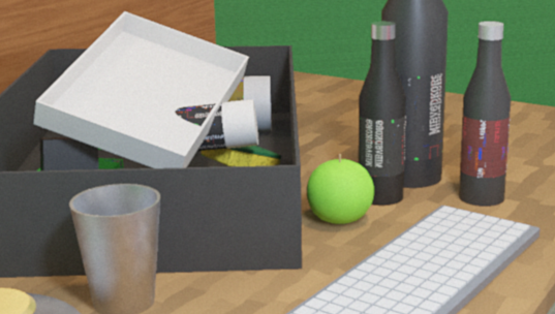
### How far is the bottle at (x=420, y=66) from where the picture was taken (inches)?
~45.8 inches

### If you stretched a string from pixel (x=5, y=134) straight to the keyboard at (x=378, y=310), how long would it be (inches)?
~25.1 inches

### What distance separates the sponge at (x=244, y=156) from the bottle at (x=420, y=66) (inches)?
~10.3 inches

### Estimate the distance between the camera and the keyboard at (x=378, y=310). I need it in inches.
~34.3 inches

### farther from camera: the sponge at (x=244, y=156) than pixel (x=378, y=248)?
yes

### What distance is the tray at (x=141, y=92) from the camera at (inches)?
~47.1 inches

### What is the direct line distance between the tray at (x=141, y=92) and pixel (x=378, y=248) (inches)?
~15.0 inches

